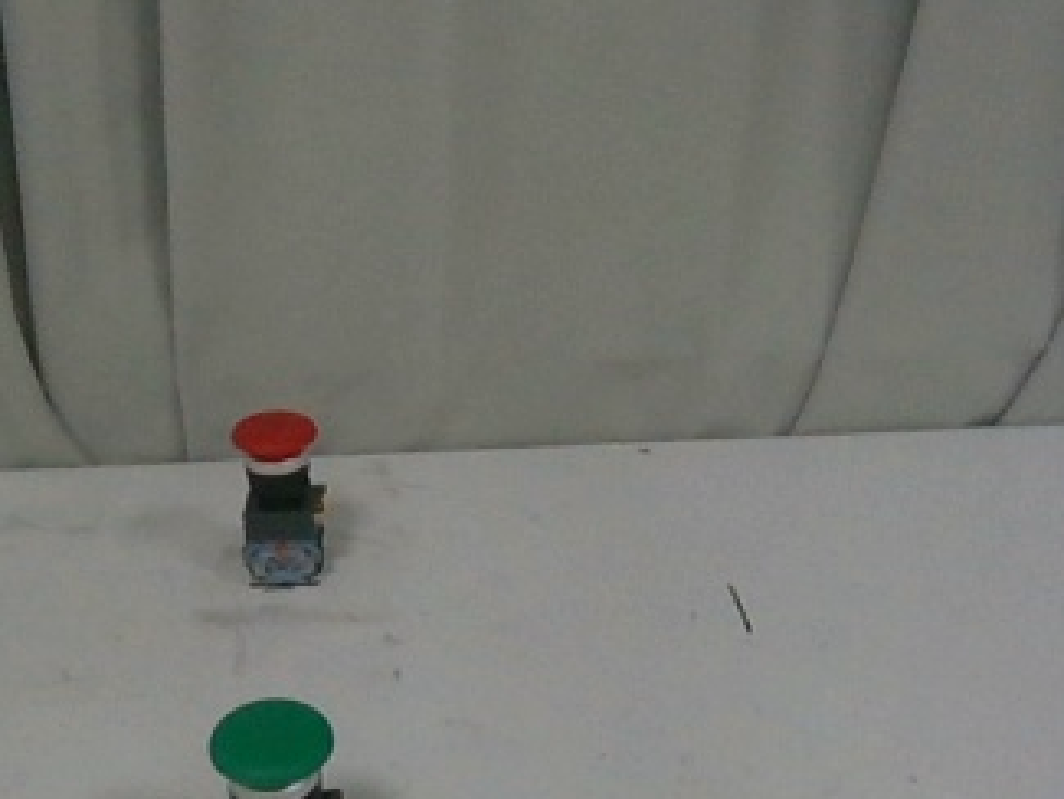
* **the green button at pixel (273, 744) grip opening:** 36 millimeters
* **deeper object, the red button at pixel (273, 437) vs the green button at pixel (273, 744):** The red button
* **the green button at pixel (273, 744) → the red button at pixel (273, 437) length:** 214 millimeters
